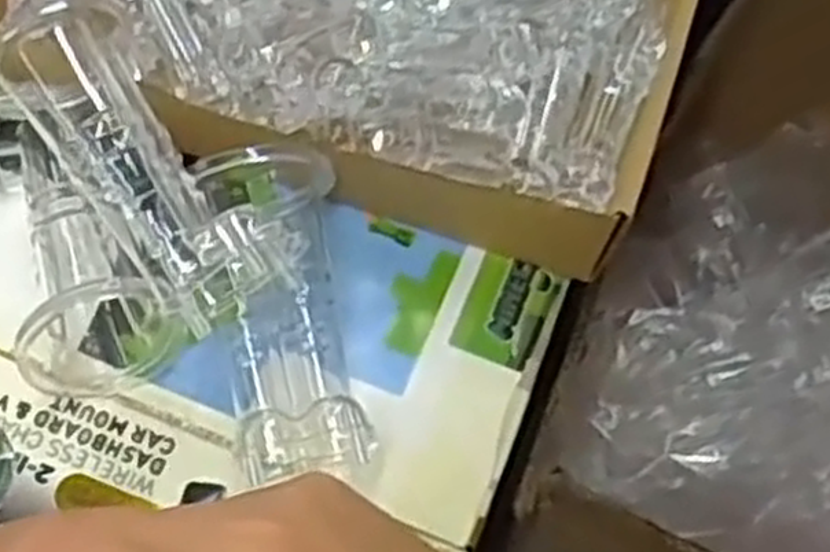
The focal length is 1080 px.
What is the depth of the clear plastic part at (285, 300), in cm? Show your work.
Edges: (259, 146), (309, 471)
Physical span ≈ 13.3 cm
Span in pixels = √((309 − 259)² + (471 − 146)²) = 329 px
Depth = focal length × physical span ÷ span in pixels = 1080 × 13.3 ÷ 329 = 43.7 cm
